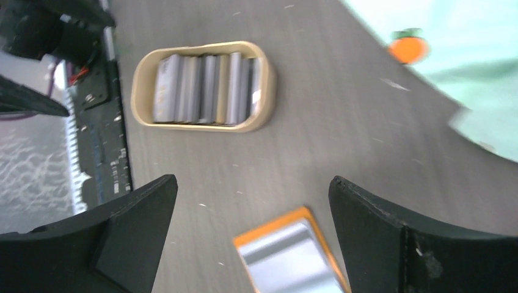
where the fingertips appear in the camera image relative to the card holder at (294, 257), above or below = Above.
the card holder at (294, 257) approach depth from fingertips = 0.014 metres.
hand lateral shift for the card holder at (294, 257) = Right by 0.045 metres.
